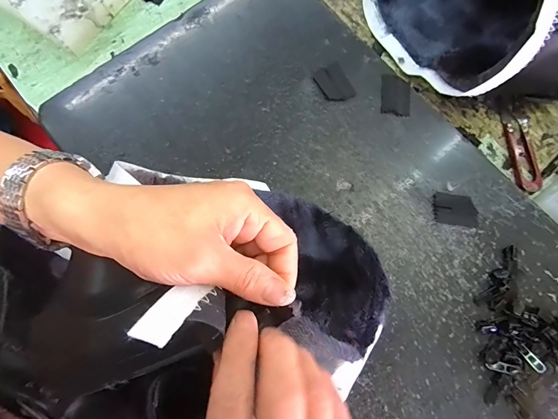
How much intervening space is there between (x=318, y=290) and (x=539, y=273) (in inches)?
7.80

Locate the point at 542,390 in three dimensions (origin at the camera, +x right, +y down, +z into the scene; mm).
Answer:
(205, 140, 247)

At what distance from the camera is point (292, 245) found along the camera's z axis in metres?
0.177

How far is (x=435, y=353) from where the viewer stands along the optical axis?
0.262 metres

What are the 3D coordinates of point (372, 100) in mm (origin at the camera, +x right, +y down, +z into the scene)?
(93, -108, 317)

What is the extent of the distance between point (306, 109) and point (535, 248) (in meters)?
0.241

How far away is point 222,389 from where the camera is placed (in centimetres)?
13.8

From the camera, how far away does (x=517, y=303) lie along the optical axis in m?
0.265

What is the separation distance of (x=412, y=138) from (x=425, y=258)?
4.52 inches

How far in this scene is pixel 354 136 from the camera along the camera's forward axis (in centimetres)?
31.0

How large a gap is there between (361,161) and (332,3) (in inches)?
8.43

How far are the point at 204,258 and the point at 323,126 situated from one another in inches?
8.15

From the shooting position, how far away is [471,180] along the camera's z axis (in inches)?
11.65

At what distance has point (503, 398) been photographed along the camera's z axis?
0.254 meters

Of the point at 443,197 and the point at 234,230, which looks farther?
the point at 443,197

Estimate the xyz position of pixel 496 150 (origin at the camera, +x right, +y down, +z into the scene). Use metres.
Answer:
(0.228, -0.062, 0.333)

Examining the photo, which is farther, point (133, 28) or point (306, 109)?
point (133, 28)

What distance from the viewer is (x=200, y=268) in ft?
0.493

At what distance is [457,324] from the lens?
267 millimetres

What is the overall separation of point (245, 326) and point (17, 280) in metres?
0.269

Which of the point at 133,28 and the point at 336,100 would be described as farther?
the point at 133,28

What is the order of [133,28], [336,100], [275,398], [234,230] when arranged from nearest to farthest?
[275,398]
[234,230]
[336,100]
[133,28]

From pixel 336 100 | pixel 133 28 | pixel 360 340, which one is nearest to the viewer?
pixel 360 340
